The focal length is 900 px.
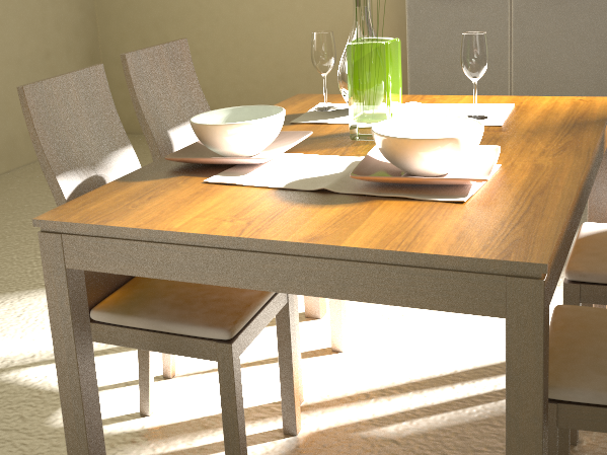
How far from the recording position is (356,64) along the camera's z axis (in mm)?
2230

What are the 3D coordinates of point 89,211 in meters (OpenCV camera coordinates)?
(-0.44, -0.03, 1.82)

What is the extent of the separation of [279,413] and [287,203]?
3.20 ft

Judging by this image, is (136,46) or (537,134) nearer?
(537,134)

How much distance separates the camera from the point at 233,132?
6.75ft

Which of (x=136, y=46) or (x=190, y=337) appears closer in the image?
(x=190, y=337)

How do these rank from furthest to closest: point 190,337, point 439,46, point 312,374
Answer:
point 439,46, point 312,374, point 190,337

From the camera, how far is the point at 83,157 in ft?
7.14

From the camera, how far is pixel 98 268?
177 centimetres

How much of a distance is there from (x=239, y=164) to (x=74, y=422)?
0.68 meters

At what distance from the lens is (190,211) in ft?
5.86

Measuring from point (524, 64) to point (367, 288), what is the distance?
12.0 ft

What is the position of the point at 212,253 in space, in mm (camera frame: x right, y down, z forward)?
(-169, 48, 1660)

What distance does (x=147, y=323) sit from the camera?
2086 mm

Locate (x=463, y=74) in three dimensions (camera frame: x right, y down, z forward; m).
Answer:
(0.90, -0.86, 5.05)

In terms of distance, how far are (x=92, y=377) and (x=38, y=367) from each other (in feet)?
3.60

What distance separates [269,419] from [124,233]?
3.37ft

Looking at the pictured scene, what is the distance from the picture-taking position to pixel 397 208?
173 cm

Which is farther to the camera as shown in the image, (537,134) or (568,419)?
(537,134)

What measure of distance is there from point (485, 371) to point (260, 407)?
0.69m

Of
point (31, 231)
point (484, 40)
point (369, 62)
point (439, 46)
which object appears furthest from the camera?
point (439, 46)

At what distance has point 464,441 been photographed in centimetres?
242

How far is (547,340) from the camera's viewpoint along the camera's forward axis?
1.51 meters
